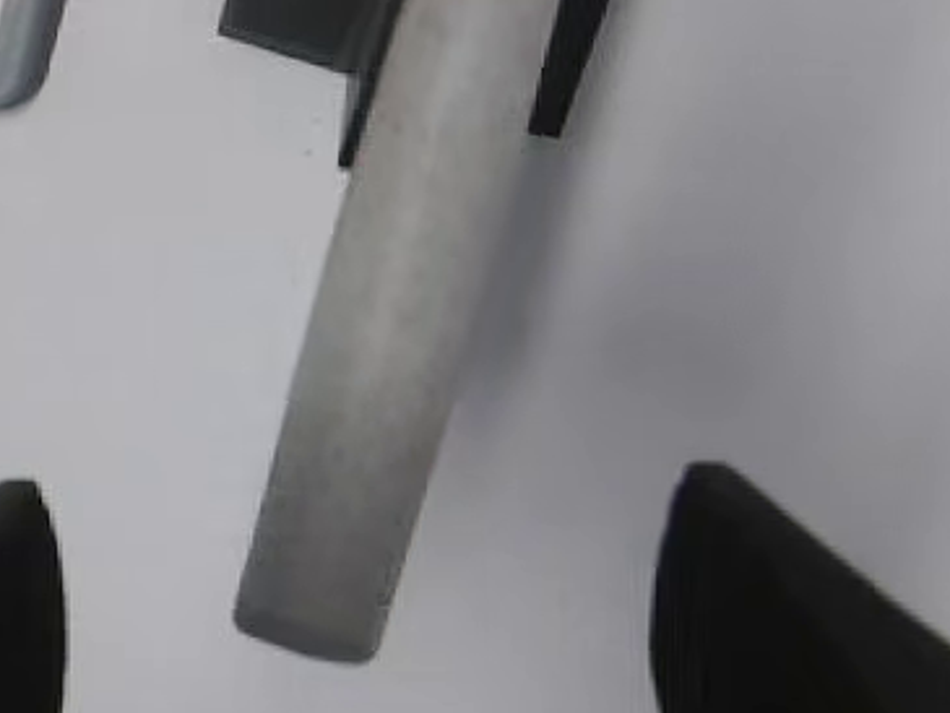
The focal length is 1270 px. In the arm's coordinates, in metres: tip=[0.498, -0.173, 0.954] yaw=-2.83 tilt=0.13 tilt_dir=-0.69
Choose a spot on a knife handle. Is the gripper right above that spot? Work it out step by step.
Knife handle: at (415, 232)
Going straight down, the gripper lands at: (378, 466)
Error right in the image ≈ 0.004 m
Error up in the image ≈ 0.027 m
Image right, in the arm's axes = (cos(yaw), sin(yaw)) = (cos(-2.83), sin(-2.83)) = (-0.952, -0.307)
Image up, in the arm's axes = (-sin(yaw), cos(yaw)) = (0.307, -0.952)
Move = error right * image right + error up * image up = 0.004 * (-0.952, -0.307) + 0.027 * (0.307, -0.952) = (0.004, -0.027) m
New position = tip + move = (0.498, -0.173) + (0.004, -0.027) = (0.502, -0.200) m
Length of the move = sqrt(0.004^2 + (-0.027)^2) = 0.027 m
Lined up (within 0.02 m)? 0.027 >= 0.02, so no
